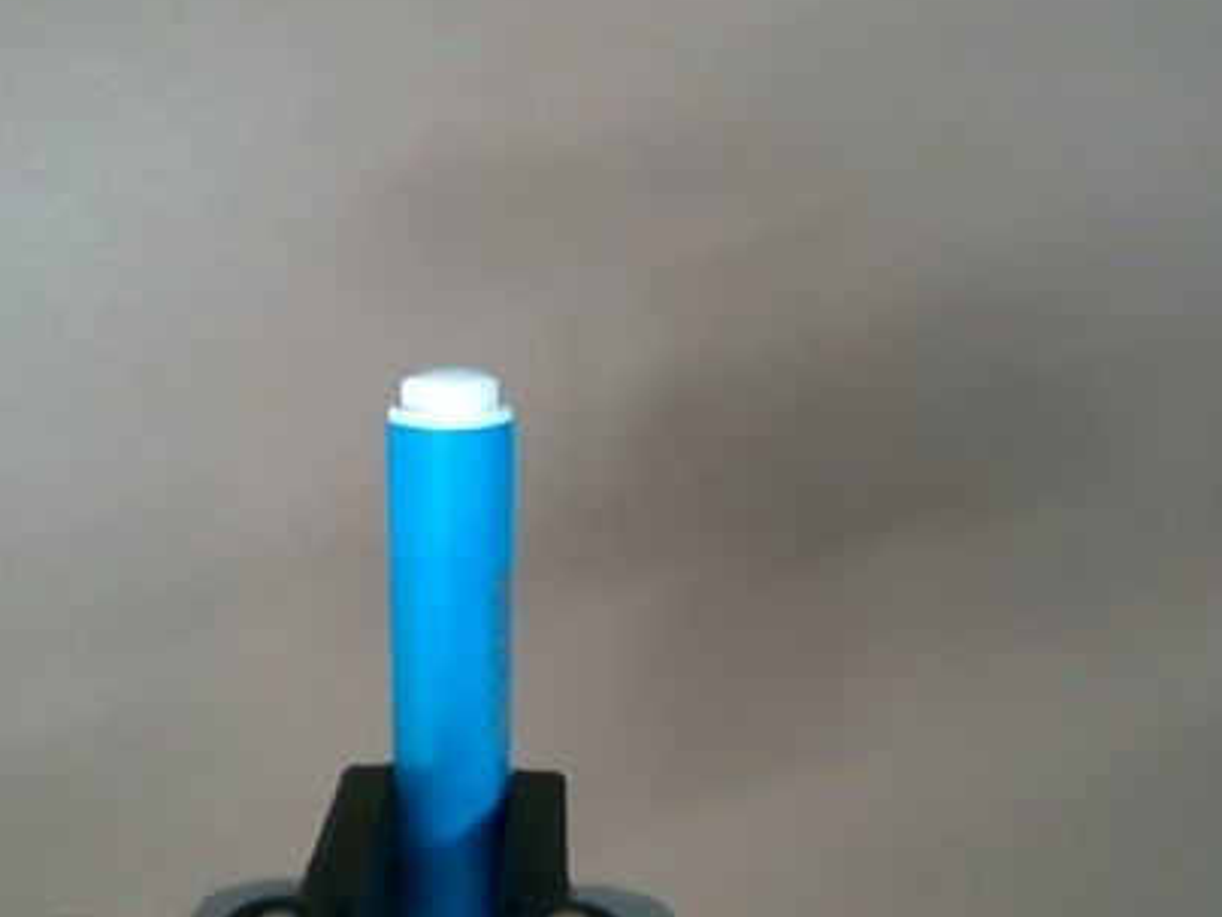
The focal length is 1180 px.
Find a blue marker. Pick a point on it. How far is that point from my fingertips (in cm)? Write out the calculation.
Where the fingertips would meet: at (459, 842), depth ≈ 16.4 cm
Blue marker: at (452, 428), depth ≈ 13.7 cm
Ahead = object depth − fingertip depth = 13.7 − 16.4 = -2.7 cm
Right of the fingertips ≈ 0.1 cm
Down from the fingertips ≈ -5.8 cm
Distance = √(ahead² + right² + down²) = √((-2.7)² + 0.1² + (-5.8)²) = 6.4 cm
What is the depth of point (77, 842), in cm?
30.2
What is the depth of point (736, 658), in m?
0.295
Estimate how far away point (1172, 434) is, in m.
0.285
